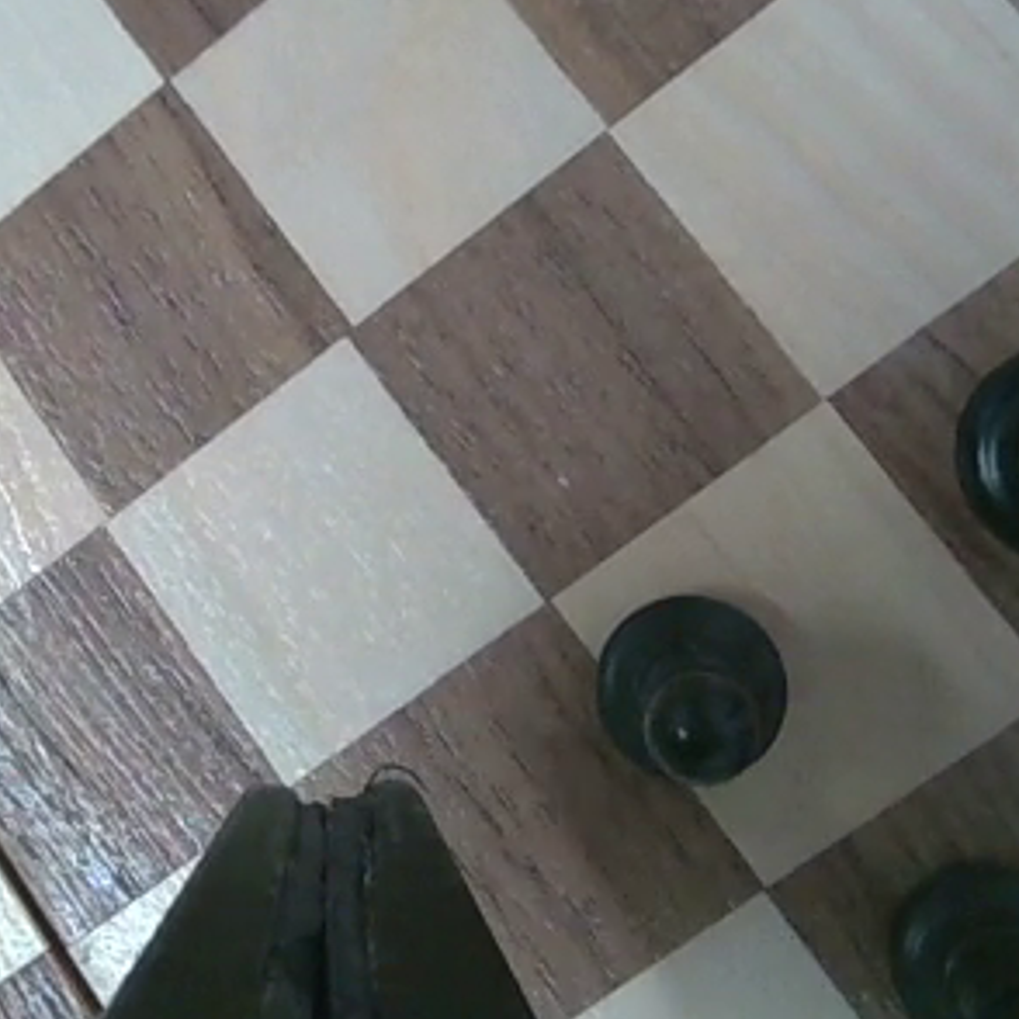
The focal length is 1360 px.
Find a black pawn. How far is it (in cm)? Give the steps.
Pixel: (687, 667)
Endpoints: (601, 689), (785, 689)
Apparent size = 785 - 601 = 184 px
Actual size ≈ 1.5 cm
Depth = focal length · actual size / apparent size = 1360 · 1.5 / 184 = 11.1 cm
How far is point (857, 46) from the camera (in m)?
0.118
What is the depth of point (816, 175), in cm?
11.8
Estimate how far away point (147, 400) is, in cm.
13.1
